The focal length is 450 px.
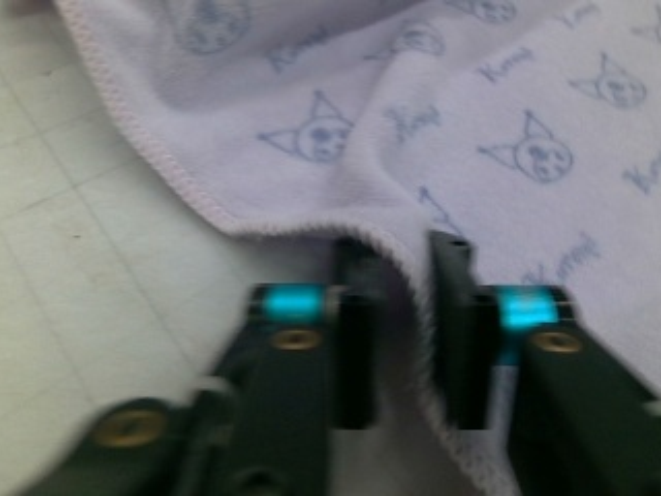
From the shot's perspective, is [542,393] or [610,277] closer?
[542,393]

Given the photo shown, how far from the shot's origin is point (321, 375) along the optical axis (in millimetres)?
61

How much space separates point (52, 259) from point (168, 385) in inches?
1.75

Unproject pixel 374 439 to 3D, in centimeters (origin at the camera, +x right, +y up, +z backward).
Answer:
(1.0, -4.1, -9.6)

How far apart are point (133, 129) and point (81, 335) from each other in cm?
5.0

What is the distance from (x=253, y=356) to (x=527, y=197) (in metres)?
0.091

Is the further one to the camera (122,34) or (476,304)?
(122,34)

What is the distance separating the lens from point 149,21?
0.377 ft

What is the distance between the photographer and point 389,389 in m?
0.087

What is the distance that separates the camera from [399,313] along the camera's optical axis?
93 mm

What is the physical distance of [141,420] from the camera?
0.057 m

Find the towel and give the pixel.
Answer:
(558, 125)

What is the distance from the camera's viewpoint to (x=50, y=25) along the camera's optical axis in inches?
6.15

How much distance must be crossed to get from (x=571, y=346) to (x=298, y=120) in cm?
9.1

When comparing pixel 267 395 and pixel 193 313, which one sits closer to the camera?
pixel 267 395

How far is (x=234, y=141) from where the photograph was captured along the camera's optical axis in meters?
0.118

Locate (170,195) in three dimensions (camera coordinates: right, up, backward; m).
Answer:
(-0.039, 0.013, -0.113)

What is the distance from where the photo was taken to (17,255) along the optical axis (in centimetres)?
11.2
